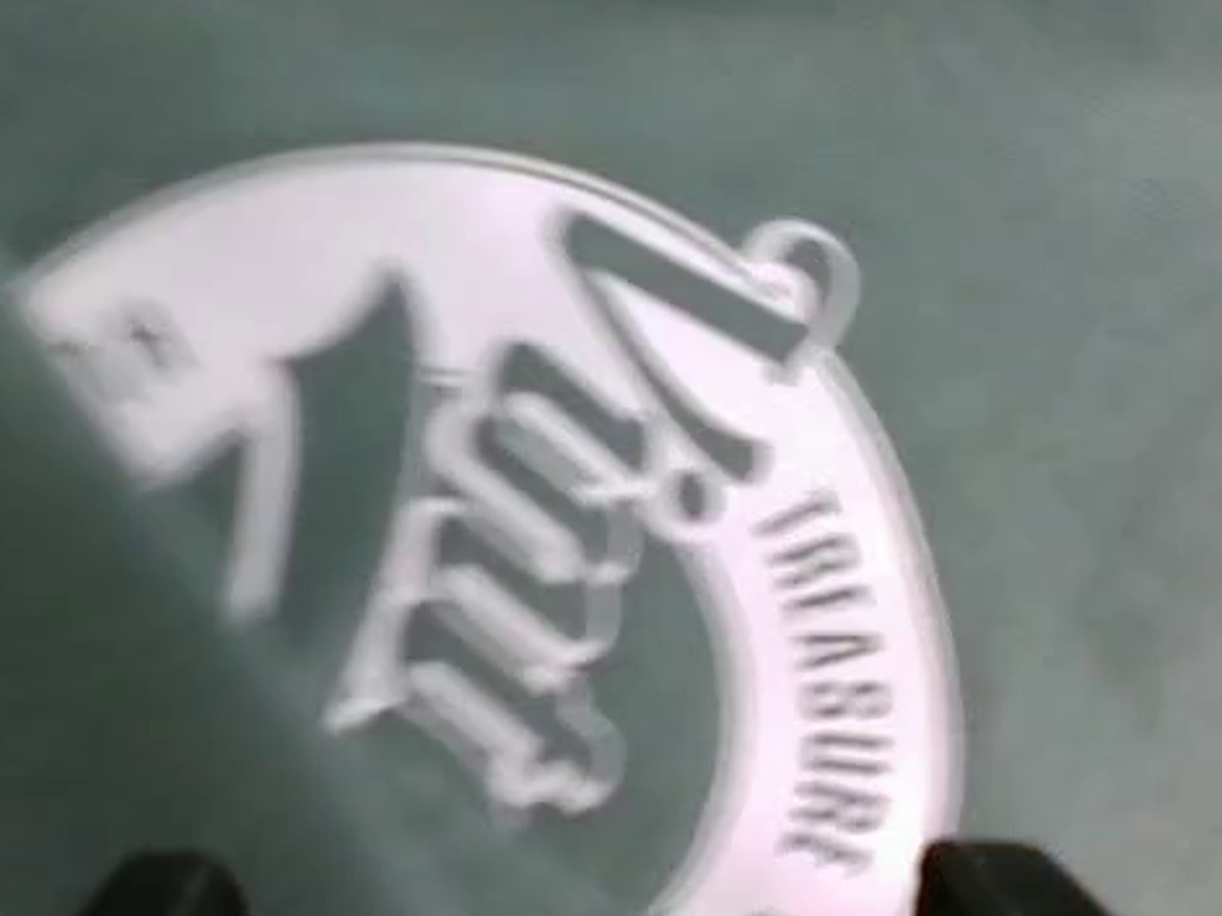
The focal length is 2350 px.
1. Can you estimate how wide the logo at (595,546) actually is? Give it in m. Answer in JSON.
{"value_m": 0.04}
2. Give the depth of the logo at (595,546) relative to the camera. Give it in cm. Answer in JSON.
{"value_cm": 17}
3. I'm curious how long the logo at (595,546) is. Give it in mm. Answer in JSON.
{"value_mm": 73}
